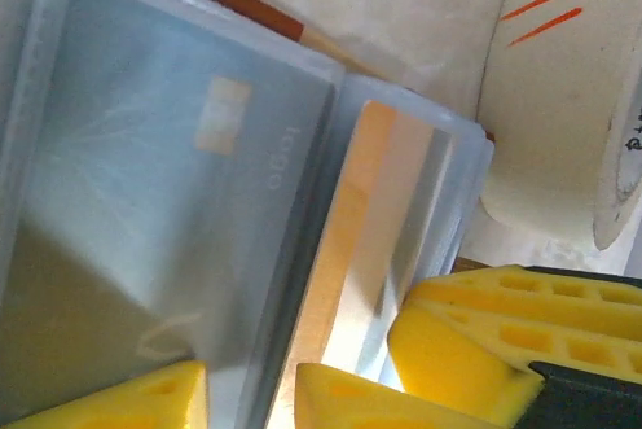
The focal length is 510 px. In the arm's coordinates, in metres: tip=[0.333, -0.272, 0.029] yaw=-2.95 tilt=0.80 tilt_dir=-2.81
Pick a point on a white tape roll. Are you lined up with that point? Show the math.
White tape roll: at (580, 81)
Going straight down, the gripper lands at: (237, 378)
Error right in the image ≈ 0.109 m
Error up in the image ≈ 0.048 m
Image right, in the arm's axes = (cos(yaw), sin(yaw)) = (cos(-2.95), sin(-2.95)) = (-0.982, -0.190)
Image up, in the arm's axes = (-sin(yaw), cos(yaw)) = (0.190, -0.982)
Move = error right * image right + error up * image up = 0.109 * (-0.982, -0.190) + 0.048 * (0.190, -0.982) = (-0.098, -0.068) m
Target = tip + move = (0.333, -0.272) + (-0.098, -0.068) = (0.235, -0.340) m
Distance to move = sqrt((-0.098)^2 + (-0.068)^2) = 0.119 m
Lined up (within 0.02 m)? 0.119 >= 0.02, so no
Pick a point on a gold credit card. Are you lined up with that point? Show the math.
Gold credit card: at (352, 237)
Going straight down, the gripper lands at: (237, 378)
Error right in the image ≈ 0.029 m
Error up in the image ≈ 0.021 m
Image right, in the arm's axes = (cos(yaw), sin(yaw)) = (cos(-2.95), sin(-2.95)) = (-0.982, -0.190)
Image up, in the arm's axes = (-sin(yaw), cos(yaw)) = (0.190, -0.982)
Move = error right * image right + error up * image up = 0.029 * (-0.982, -0.190) + 0.021 * (0.190, -0.982) = (-0.024, -0.026) m
Target = tip + move = (0.333, -0.272) + (-0.024, -0.026) = (0.309, -0.298) m
Distance to move = sqrt((-0.024)^2 + (-0.026)^2) = 0.035 m
Lined up (within 0.02 m)? 0.035 >= 0.02, so no
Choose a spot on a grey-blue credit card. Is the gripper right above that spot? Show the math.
Grey-blue credit card: at (166, 171)
Going straight down, the gripper lands at: (237, 378)
Error right in the image ≈ -0.014 m
Error up in the image ≈ 0.043 m
Image right, in the arm's axes = (cos(yaw), sin(yaw)) = (cos(-2.95), sin(-2.95)) = (-0.982, -0.190)
Image up, in the arm's axes = (-sin(yaw), cos(yaw)) = (0.190, -0.982)
Move = error right * image right + error up * image up = -0.014 * (-0.982, -0.190) + 0.043 * (0.190, -0.982) = (0.022, -0.040) m
Target = tip + move = (0.333, -0.272) + (0.022, -0.040) = (0.355, -0.312) m
Distance to move = sqrt(0.022^2 + (-0.040)^2) = 0.046 m
Lined up (within 0.02 m)? 0.046 >= 0.02, so no
